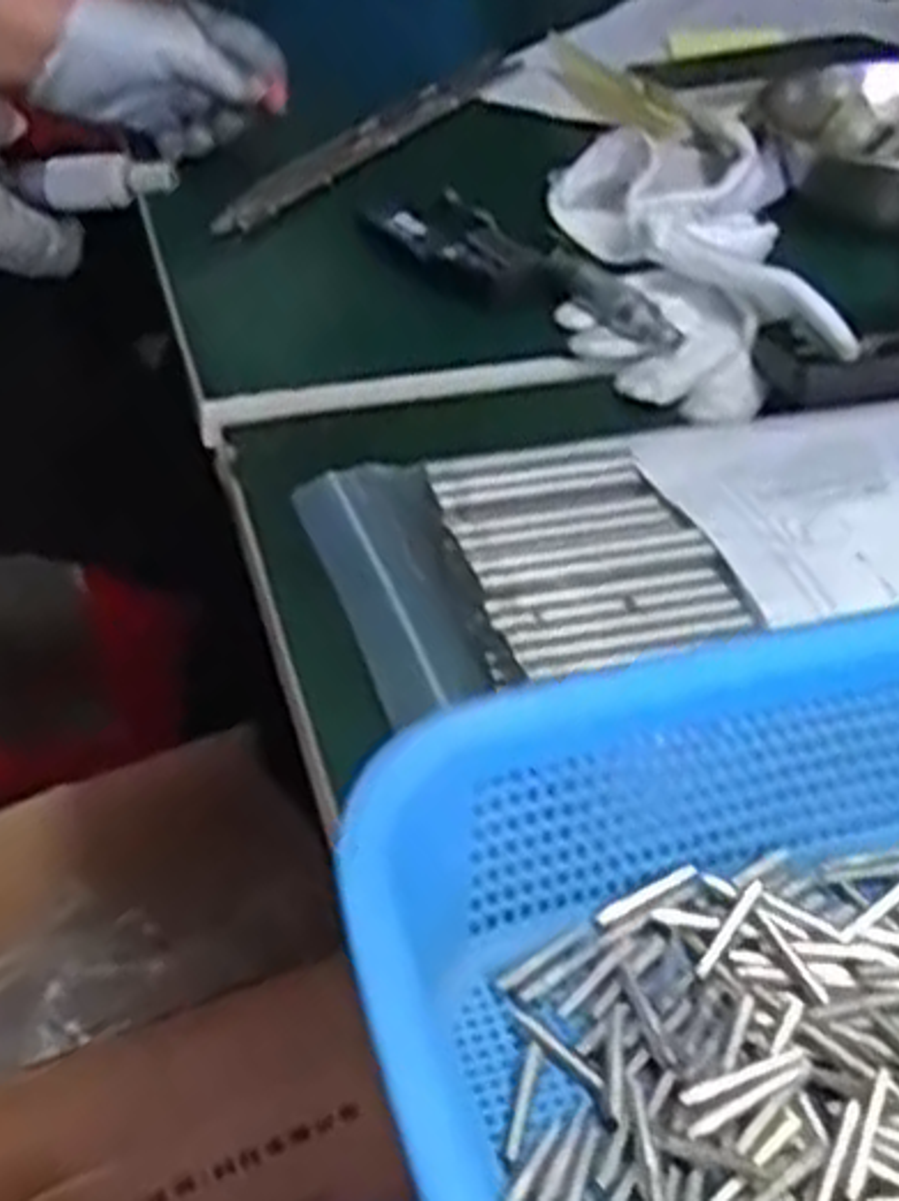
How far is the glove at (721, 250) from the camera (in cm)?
63.2
